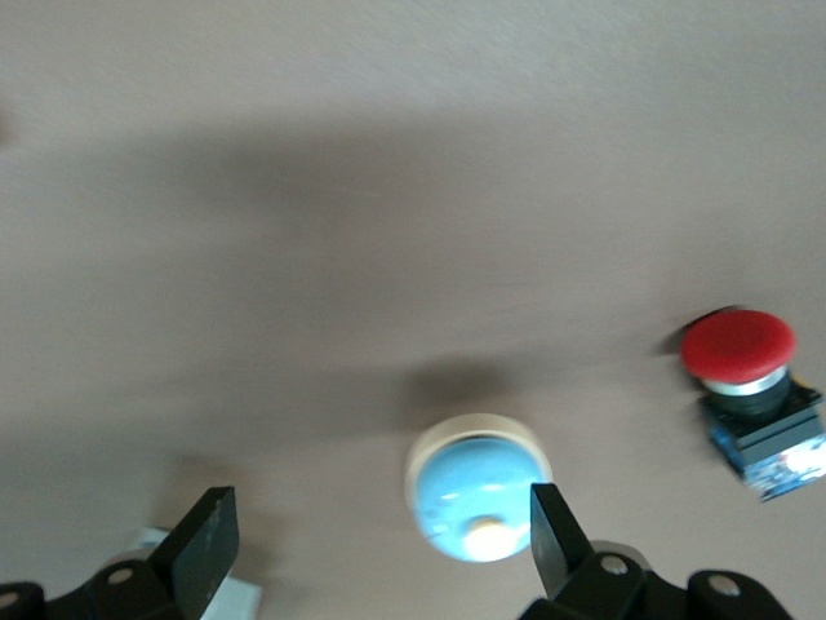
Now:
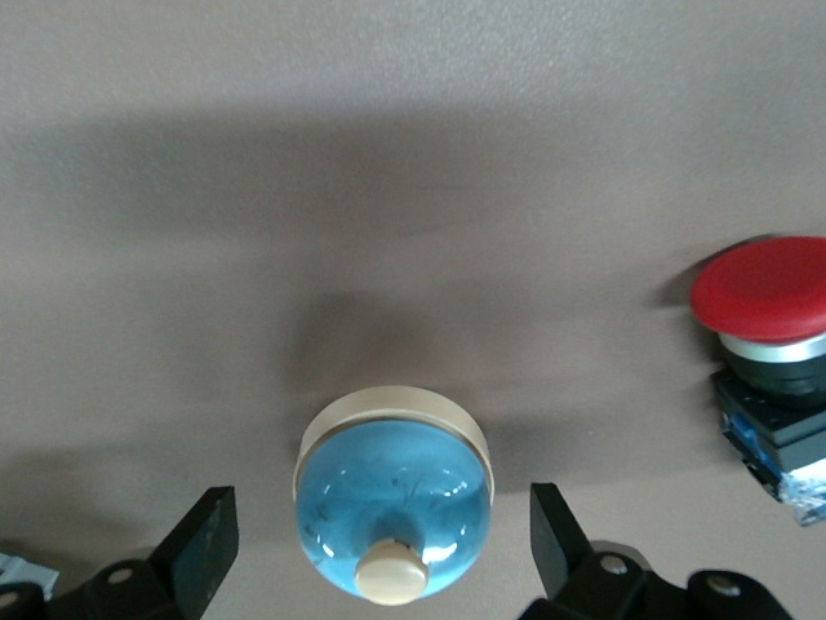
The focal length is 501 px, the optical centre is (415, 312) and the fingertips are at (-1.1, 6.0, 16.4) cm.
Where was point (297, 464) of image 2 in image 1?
[414, 469]
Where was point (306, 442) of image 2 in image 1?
[420, 453]
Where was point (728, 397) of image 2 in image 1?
[709, 415]
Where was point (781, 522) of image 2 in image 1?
[752, 502]
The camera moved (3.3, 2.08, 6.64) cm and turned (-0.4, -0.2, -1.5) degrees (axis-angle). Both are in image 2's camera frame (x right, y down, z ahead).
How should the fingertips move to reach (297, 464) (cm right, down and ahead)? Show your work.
Same point in image 1: (414, 469)
Lens distortion: small
With the camera's turn undone = (414, 469) rotated by (0.4, 0.2, 1.5) degrees = (412, 465)
Disparity in x = 412 − 297 = 115 px
Pixels from centre = 412 − 415 = -3 px
Depth = (focal length × move right − pixels from centre × move ahead) / disparity = (501 × 3.3 − (-3) × 6.64) / 115 = (1653.3 − (-19.92)) / 115 = 1673.22 / 115 = 14.5 cm
Right of the camera = (x − centre x) × depth / focal length = (297 − 415) × 14.5 / 501 = -3.4 cm
Down from the camera = (y − centre y) × depth / focal length = (464 − 312) × 14.5 / 501 = 4.4 cm
Offset = (right, down, depth) − fingertips = (-3.4, 4.4, 14.5) − (-1.1, 6.0, 16.4) = (-2.3, -1.6, -1.9) cm
Would closing now pinch that exact spot? maybe
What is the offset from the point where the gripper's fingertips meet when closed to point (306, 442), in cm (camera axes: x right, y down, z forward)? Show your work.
Same point in image 1: (420, 453)
Lens distortion: small
With the camera's turn undone = (420, 453) rotated by (0.4, 0.2, 1.5) degrees = (418, 449)
Disparity in x = 418 − 306 = 112 px
Pixels from centre = 418 − 415 = 3 px
Depth = (focal length × move right − pixels from centre × move ahead) / disparity = (501 × 3.3 − 3 × 6.64) / 112 = (1653.3 − 19.92) / 112 = 1633.38 / 112 = 14.6 cm
Right of the camera = (x − centre x) × depth / focal length = (306 − 415) × 14.6 / 501 = -3.2 cm
Down from the camera = (y − centre y) × depth / focal length = (442 − 312) × 14.6 / 501 = 3.8 cm
Offset = (right, down, depth) − fingertips = (-3.2, 3.8, 14.6) − (-1.1, 6.0, 16.4) = (-2.1, -2.2, -1.8) cm
Would closing now pinch that exact spot? no
